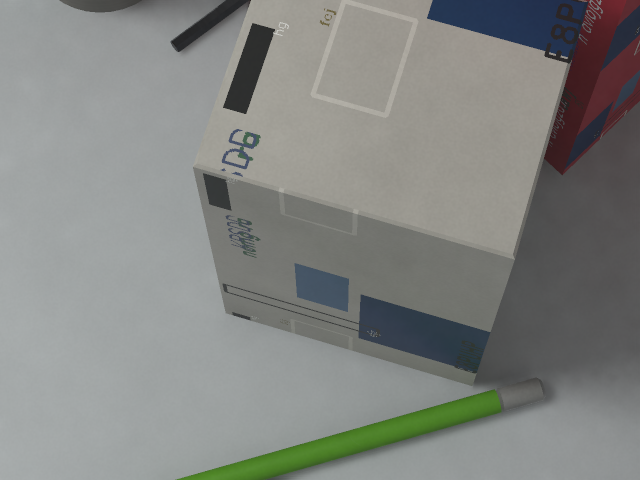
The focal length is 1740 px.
How far would I have to move to get from the spot at column 218, row 116 to the box seen at column 382, row 168 in a straight line? I need it in millimeters.
Answer: Straight line: 41 millimeters.
Estimate the distance between the camera and the box seen at column 382, row 168. I need it in millimeters.
Answer: The depth is 408 millimeters.
How much distance separates the camera from the spot at column 309, row 247? I need it in millimeters.
Answer: The camera is 442 millimeters from the spot at column 309, row 247.
Please compute the straight-line distance between the spot at column 335, row 233 and the spot at column 376, row 22. I need it in millimeters.
Answer: Straight line: 52 millimeters.
